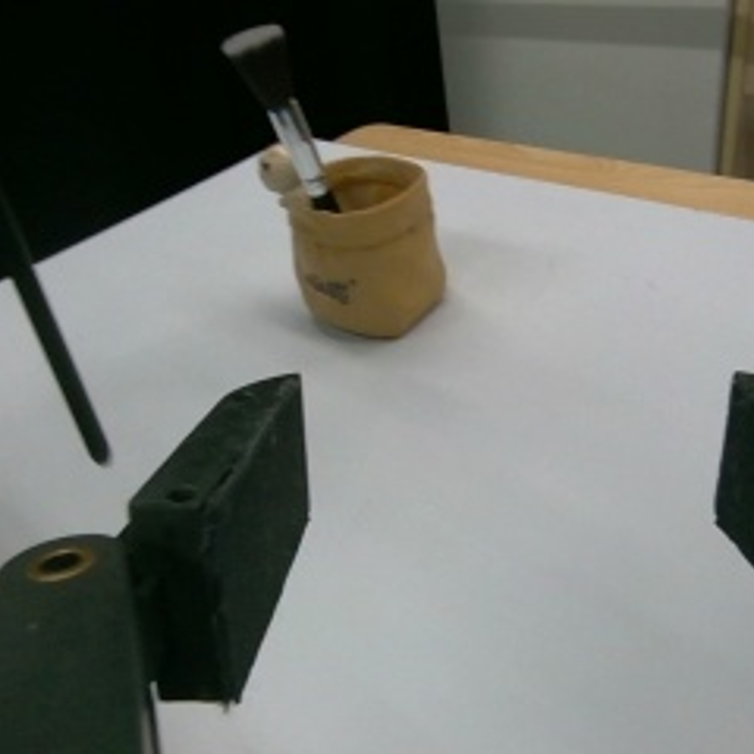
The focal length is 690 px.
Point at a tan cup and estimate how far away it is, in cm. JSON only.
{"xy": [369, 268], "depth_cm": 34.7}
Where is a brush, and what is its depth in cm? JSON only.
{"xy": [252, 48], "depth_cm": 28.7}
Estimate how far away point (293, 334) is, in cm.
39.3
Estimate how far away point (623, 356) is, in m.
0.336
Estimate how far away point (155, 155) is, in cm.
116.0
